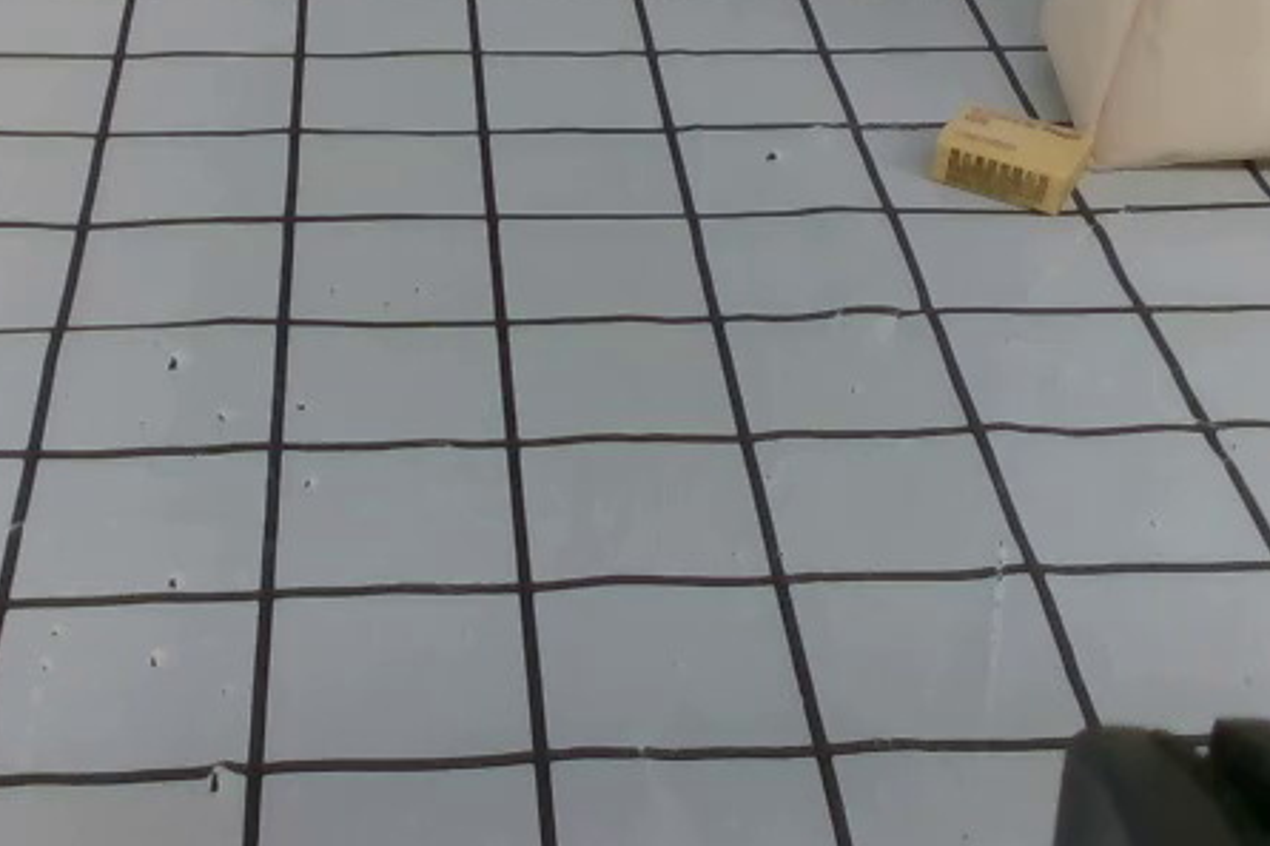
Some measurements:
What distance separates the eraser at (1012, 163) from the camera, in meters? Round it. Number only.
0.43
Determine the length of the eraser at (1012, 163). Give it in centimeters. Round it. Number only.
4
